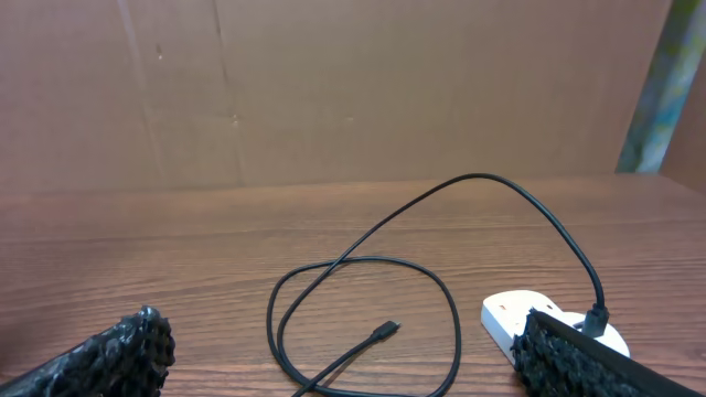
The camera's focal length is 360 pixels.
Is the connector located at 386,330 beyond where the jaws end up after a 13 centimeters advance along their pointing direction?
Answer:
Yes.
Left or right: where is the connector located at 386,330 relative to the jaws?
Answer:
Confirmed: right.
